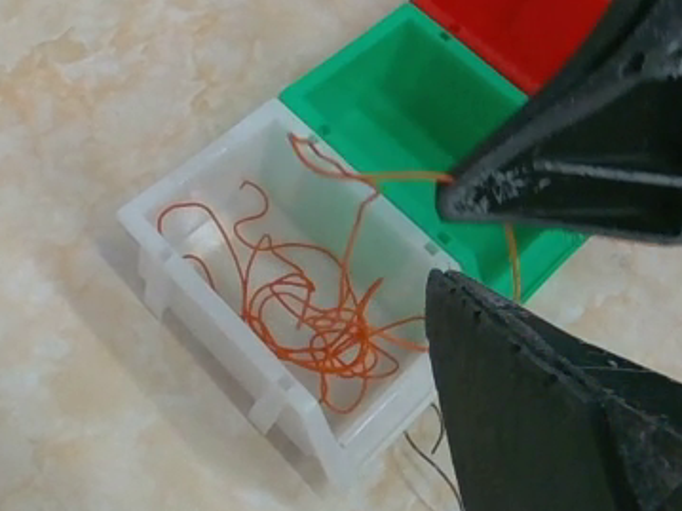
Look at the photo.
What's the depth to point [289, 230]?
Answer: 0.523 m
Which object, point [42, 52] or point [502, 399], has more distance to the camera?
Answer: Point [42, 52]
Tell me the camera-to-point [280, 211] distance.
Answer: 0.527 m
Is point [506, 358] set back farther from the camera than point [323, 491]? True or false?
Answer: False
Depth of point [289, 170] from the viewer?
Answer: 0.493 m
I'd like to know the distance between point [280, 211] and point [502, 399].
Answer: 0.415 m
